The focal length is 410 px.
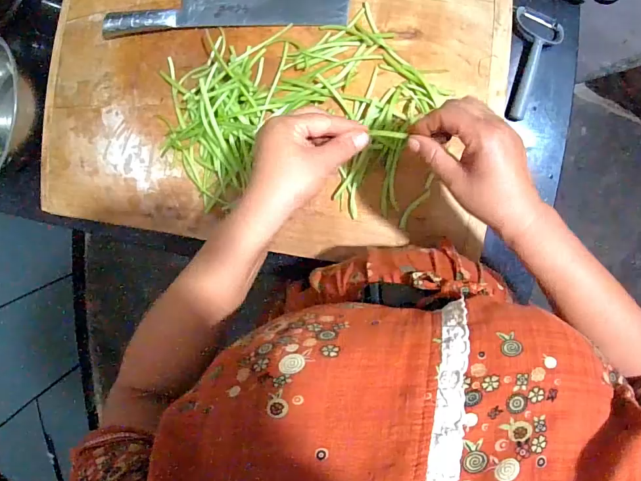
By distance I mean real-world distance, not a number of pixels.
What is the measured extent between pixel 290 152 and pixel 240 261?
93 mm

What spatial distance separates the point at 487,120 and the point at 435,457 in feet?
0.768

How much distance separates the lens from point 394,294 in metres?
0.312

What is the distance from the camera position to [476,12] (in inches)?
16.04

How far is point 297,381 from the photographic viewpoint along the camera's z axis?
208 millimetres

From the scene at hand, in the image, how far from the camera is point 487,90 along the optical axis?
0.423 m

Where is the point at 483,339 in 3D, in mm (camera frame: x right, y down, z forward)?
(93, 55, 212)

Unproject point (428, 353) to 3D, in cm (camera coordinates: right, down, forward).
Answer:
(6.1, 6.2, 21.3)

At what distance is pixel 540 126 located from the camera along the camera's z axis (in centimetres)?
44.7

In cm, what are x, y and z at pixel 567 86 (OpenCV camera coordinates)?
(32.7, -21.0, 43.5)

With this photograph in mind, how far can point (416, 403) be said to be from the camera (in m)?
0.190

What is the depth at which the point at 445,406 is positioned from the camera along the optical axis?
0.610 ft

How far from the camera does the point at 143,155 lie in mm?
501

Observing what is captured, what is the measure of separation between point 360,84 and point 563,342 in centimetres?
35.0

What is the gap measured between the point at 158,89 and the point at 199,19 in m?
0.107

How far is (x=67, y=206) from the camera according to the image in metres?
0.536

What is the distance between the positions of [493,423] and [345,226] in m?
0.332

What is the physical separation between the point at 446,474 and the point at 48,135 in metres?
0.662
